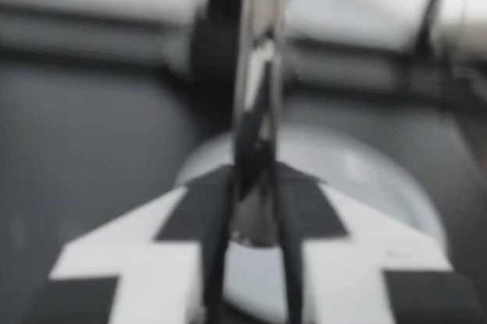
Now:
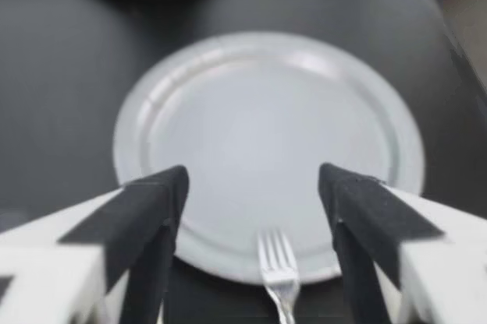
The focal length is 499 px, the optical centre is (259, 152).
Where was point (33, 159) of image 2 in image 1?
[105, 207]
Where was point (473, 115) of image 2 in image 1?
out of view
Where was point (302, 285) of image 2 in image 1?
out of view
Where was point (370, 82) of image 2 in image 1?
[405, 197]
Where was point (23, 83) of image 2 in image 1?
[107, 148]
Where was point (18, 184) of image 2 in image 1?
[89, 225]
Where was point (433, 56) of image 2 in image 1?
[461, 187]
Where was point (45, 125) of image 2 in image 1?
[120, 183]
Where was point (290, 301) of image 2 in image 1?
out of view
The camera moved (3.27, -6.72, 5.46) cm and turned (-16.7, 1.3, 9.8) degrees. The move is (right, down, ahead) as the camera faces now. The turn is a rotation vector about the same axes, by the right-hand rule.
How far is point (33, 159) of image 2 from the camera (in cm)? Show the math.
Match in image 1: (105, 207)
Lens distortion: small
Without the rotation = (105, 207) rotated by (16.7, -1.3, -9.8) degrees = (91, 88)
Shift in y = 88 - 159 = -71 px
Pixels from centre = 88 - 152 = -64 px
Depth = (focal length · move down - pixels from centre · move ahead) / shift = (499 · (-6.72) - (-64) · 5.46) / (-71) = (-3353.28 - (-349.44)) / (-71) = -3003.84 / (-71) = 42.3 cm
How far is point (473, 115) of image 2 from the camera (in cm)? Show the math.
Match in image 1: out of view, so can't triangulate
Estimated depth ≈ 47.1 cm
